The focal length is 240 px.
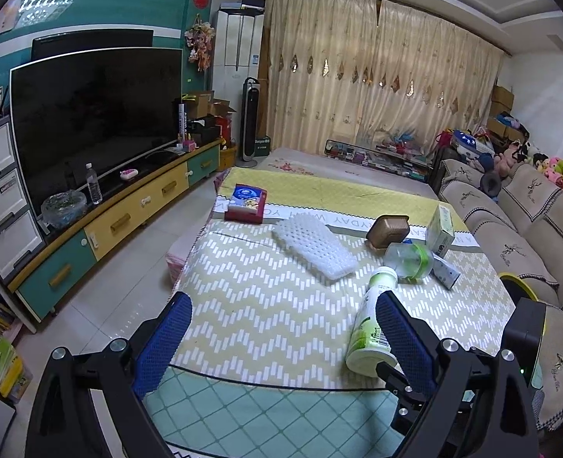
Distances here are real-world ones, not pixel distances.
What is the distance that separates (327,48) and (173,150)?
2.087m

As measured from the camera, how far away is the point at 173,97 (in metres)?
1.629

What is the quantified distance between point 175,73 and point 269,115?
1451mm

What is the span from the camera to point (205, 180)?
6.862ft

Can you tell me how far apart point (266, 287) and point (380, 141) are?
9.417 feet

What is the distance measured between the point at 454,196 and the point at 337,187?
1.746 m

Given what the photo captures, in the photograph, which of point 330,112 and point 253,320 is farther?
point 330,112

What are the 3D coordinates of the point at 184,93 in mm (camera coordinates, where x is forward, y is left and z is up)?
(1945, 954, 1342)

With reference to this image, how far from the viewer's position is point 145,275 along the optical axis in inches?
45.24

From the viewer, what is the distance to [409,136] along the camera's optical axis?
2477mm

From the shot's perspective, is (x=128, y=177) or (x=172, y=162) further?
(x=172, y=162)

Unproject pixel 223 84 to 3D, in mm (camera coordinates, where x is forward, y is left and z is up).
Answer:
(2170, 615, 1544)

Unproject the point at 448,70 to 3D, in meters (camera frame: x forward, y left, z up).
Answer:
(1.807, -1.949, 1.857)

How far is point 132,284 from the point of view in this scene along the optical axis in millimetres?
1083

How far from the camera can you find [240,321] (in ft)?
0.843

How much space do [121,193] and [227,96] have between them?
167.7 cm

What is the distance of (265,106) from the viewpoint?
263.2cm

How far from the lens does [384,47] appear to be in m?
1.967

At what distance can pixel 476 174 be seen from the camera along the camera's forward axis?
5.482 ft

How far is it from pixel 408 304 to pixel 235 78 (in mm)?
2622

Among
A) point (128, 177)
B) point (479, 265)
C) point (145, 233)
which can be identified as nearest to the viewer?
point (479, 265)

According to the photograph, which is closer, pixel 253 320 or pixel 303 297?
pixel 253 320

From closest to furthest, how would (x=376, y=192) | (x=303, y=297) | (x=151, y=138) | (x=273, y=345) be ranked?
(x=273, y=345)
(x=303, y=297)
(x=376, y=192)
(x=151, y=138)
